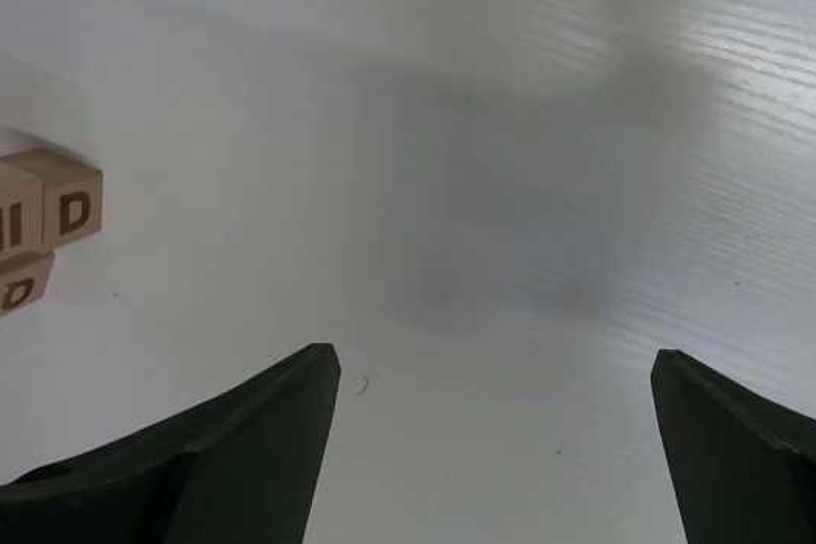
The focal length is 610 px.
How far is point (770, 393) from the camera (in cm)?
23.2
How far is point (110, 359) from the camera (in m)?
0.30
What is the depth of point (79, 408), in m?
0.32
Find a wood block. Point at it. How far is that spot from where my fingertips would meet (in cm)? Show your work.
Where the fingertips would meet: at (489, 364), depth ≈ 14.9 cm
Wood block: at (73, 184), depth ≈ 24.6 cm
Forward = object depth - fingertip depth = 24.6 - 14.9 = 9.7 cm
Right of the fingertips ≈ -17.2 cm
Down from the fingertips ≈ -5.9 cm
Straight-line distance = √(forward² + right² + down²) = √(9.7² + (-17.2)² + (-5.9)²) = 20.6 cm
